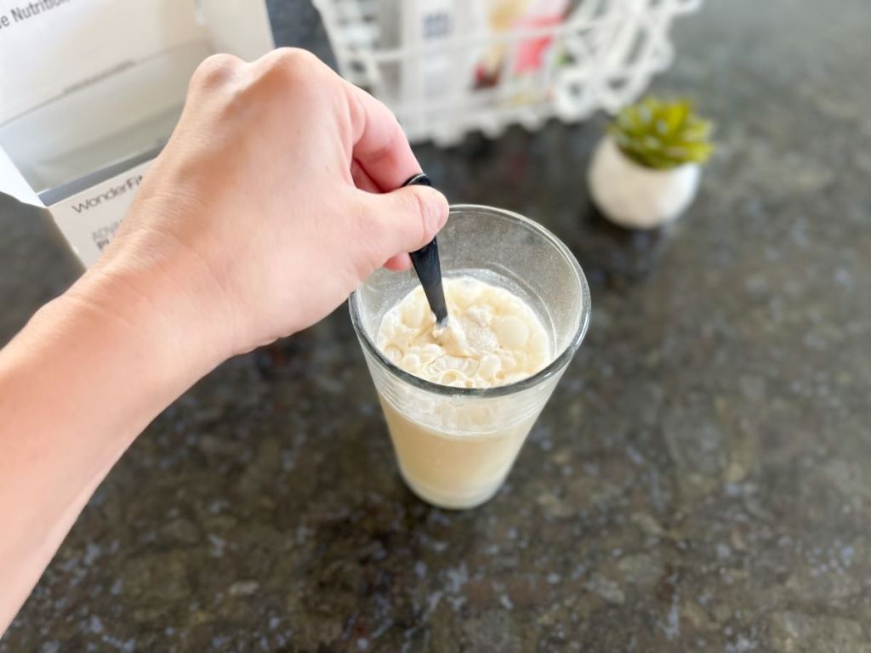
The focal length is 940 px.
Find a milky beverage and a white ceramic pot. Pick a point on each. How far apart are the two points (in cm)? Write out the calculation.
Milky beverage: pixel (462, 360), depth ≈ 38.3 cm
White ceramic pot: pixel (639, 188), depth ≈ 52.0 cm
Difference across the image ≈ 13.6 cm
Depth difference = 52.0 − 38.3 = 13.7 cm
Straight-line distance = √(difference across the image² + depth difference²) = √(13.6² + 13.7²) = 19.3 cm
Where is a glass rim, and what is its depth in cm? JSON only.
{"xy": [508, 387], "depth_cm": 33.5}
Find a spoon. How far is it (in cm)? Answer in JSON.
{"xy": [429, 266], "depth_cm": 36.2}
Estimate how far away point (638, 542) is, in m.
0.424
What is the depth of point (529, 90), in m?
0.567
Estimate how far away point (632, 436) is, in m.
0.458
